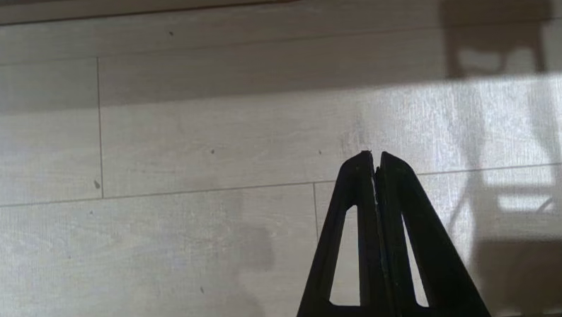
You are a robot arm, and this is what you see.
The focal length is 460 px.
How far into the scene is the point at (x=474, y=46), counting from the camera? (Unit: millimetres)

602

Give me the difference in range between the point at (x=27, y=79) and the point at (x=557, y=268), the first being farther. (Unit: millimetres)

128

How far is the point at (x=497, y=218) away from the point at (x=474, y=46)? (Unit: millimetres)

231

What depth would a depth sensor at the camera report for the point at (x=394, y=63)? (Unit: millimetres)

615

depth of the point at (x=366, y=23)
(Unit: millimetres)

626

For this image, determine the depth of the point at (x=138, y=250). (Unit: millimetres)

636

